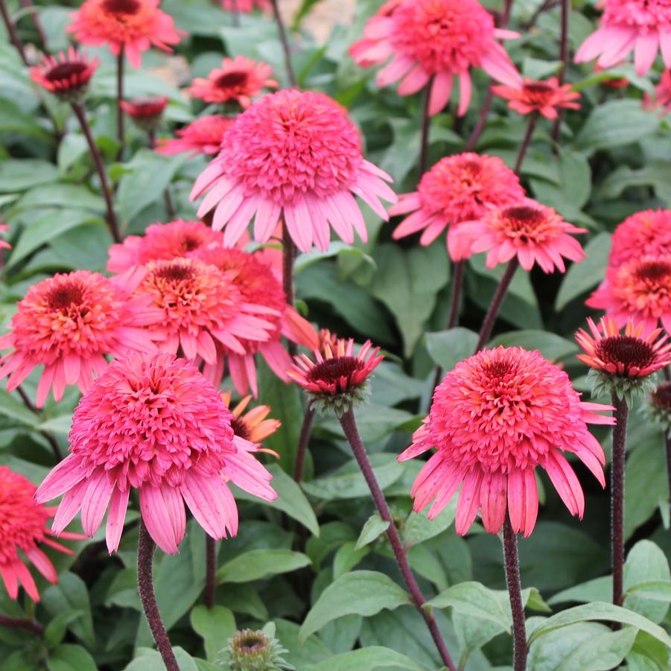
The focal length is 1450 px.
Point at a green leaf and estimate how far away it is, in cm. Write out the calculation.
Location: (409, 285)
Opposite edges: (408, 355), (412, 248)
Span in pixels = √((412 - 408)² + (355 - 248)²) = 107 px
Real span ≈ 6.4 cm
Depth = focal length × real span / span in pixels = 1450 × 6.4 / 107 = 86.7 cm
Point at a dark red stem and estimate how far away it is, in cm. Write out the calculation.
Location: (151, 598)
Opposite edges: (141, 517), (167, 669)
Span in pixels = √((167 - 141)² + (669 - 517)²) = 154 px
Real span ≈ 5.5 cm
Depth = focal length × real span / span in pixels = 1450 × 5.5 / 154 = 51.8 cm
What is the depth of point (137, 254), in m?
0.685
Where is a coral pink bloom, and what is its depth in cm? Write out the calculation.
Location: (153, 455)
Opposite edges: (71, 453), (269, 475)
Span in pixels = √((269 - 71)² + (475 - 453)²) = 199 px
Real span ≈ 6.8 cm
Depth = focal length × real span / span in pixels = 1450 × 6.8 / 199 = 49.5 cm
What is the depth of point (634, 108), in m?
0.917
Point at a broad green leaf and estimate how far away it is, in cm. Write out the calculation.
Location: (353, 599)
Opposite edges: (303, 622), (395, 583)
Span in pixels = √((395 - 303)² + (622 - 583)²) = 100 px
Real span ≈ 4.0 cm
Depth = focal length × real span / span in pixels = 1450 × 4.0 / 100 = 58.0 cm
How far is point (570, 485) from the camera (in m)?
0.505
